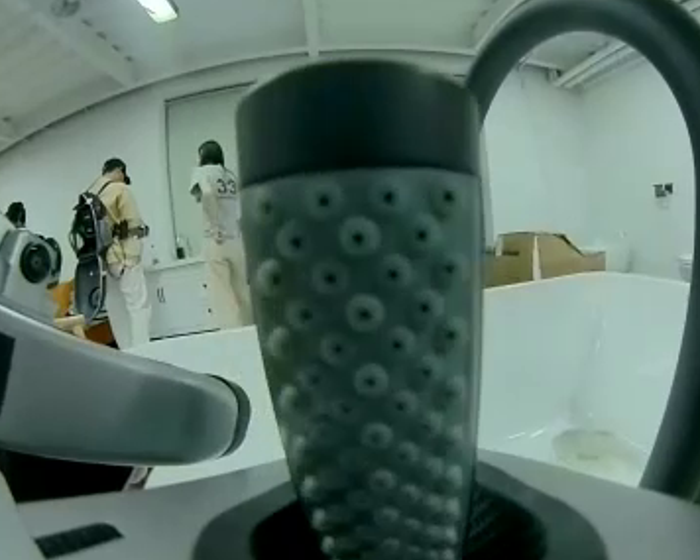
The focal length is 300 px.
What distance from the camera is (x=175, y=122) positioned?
9.615 ft

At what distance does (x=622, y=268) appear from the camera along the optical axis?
7.710 ft

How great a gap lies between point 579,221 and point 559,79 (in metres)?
1.802

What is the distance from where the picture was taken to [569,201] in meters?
2.954

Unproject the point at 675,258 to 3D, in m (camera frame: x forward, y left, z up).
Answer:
(1.898, -3.188, 0.271)

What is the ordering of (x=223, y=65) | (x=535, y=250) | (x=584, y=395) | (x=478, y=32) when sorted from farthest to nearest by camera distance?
(x=223, y=65), (x=478, y=32), (x=535, y=250), (x=584, y=395)

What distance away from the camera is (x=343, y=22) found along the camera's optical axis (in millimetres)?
2403

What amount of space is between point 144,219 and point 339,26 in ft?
8.912

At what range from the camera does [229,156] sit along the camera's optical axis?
299.0 centimetres

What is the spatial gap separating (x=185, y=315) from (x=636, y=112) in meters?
4.943

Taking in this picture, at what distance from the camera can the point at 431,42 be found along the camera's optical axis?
8.741ft

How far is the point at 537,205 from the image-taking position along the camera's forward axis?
297.2cm

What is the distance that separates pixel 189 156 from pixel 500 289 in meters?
3.355

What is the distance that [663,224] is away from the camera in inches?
78.53

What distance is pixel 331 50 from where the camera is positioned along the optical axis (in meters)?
2.678

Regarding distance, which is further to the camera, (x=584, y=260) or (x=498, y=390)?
(x=584, y=260)

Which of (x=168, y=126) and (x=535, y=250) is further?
(x=168, y=126)

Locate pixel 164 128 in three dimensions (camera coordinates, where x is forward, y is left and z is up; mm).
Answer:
(2873, 2034, 1611)

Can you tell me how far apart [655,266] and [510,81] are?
8.858 ft

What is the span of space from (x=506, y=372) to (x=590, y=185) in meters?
3.680

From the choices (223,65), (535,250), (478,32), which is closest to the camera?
(535,250)

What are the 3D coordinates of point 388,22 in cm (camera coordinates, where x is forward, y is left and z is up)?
(241.6, -27.1, 253.6)

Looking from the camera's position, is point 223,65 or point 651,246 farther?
point 223,65
